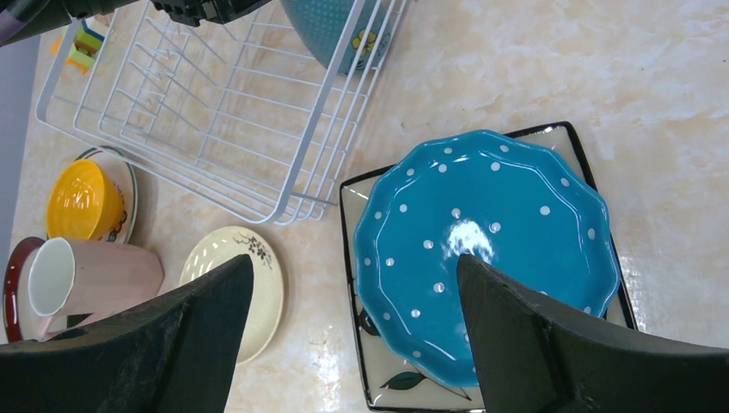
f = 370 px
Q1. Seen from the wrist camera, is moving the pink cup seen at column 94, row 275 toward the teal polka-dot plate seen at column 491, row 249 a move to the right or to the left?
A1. Right.

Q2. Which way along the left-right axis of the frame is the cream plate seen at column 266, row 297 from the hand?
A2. Left.

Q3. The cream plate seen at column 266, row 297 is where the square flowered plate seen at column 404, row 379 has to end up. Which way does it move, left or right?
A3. Left.

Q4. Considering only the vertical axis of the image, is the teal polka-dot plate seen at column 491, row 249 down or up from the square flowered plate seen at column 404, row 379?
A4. Up.

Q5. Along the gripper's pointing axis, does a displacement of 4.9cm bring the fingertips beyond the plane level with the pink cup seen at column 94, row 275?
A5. No.

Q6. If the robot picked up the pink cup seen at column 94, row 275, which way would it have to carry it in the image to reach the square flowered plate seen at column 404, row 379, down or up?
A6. Down.

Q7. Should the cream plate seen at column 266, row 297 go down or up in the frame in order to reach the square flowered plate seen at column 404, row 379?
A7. Down.

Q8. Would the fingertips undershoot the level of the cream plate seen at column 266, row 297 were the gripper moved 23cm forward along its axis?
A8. No.

